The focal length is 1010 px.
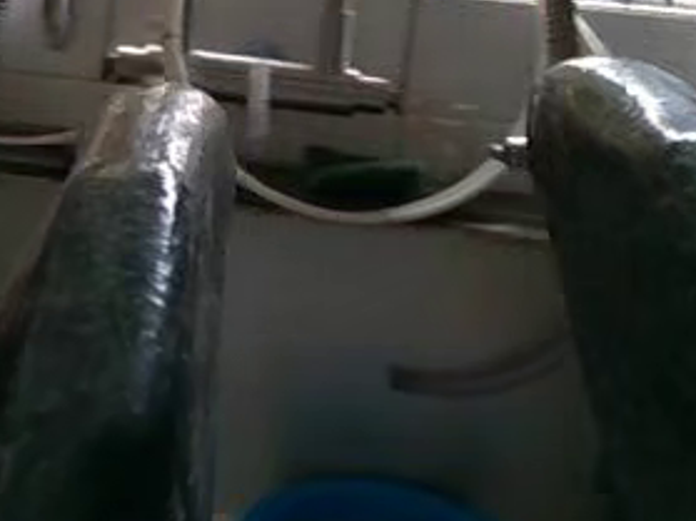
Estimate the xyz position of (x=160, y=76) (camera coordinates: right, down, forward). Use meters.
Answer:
(-0.114, -0.112, 0.591)

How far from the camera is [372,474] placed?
2.119ft

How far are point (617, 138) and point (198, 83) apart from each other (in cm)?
52.6

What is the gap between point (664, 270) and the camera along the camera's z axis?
7.2 centimetres

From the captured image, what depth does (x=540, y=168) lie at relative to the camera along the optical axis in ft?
0.336

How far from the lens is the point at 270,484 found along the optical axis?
2.134 ft

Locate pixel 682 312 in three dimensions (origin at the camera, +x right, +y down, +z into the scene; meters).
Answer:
(0.022, 0.003, 0.070)

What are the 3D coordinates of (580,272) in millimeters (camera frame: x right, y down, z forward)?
(20, 1, 91)

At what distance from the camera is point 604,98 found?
8.9 cm

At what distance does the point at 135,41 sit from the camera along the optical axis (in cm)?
61.1

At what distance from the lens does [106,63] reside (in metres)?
0.592

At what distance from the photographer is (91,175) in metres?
0.074

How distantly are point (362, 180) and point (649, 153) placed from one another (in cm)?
51.1

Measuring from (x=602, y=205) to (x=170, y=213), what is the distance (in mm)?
36

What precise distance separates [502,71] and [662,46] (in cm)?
9.5

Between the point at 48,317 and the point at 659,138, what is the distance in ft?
0.155

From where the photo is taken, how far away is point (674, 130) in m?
0.079
